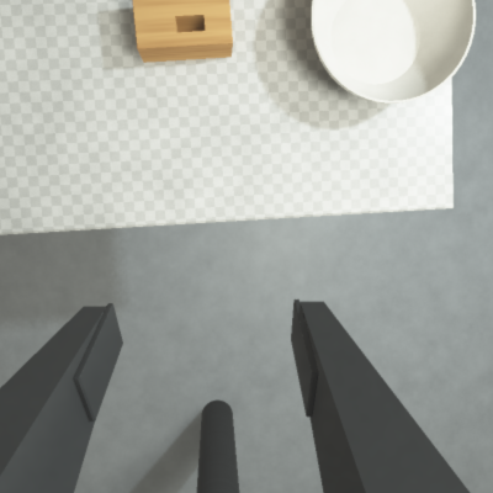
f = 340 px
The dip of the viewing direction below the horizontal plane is 82°.
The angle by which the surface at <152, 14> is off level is 0°.
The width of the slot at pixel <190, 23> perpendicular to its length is 12 mm.
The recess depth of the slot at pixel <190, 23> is 19 mm.
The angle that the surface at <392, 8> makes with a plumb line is 90°.
